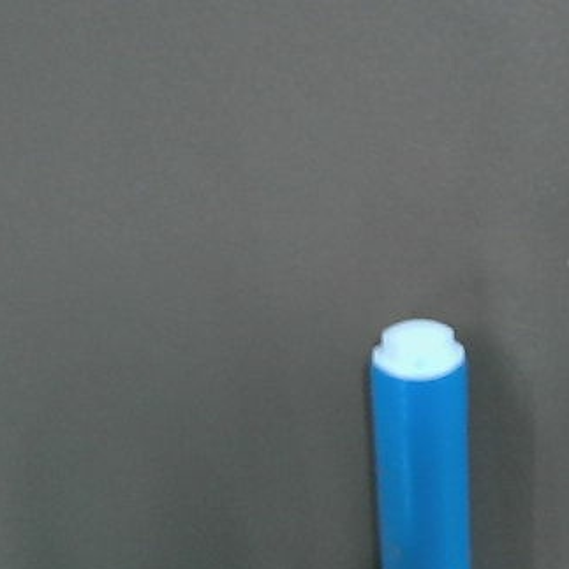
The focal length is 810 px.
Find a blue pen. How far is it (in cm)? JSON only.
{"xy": [418, 376], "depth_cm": 13.2}
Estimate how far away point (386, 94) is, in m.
0.137
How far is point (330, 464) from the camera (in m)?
0.152
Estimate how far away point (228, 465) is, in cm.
15.4
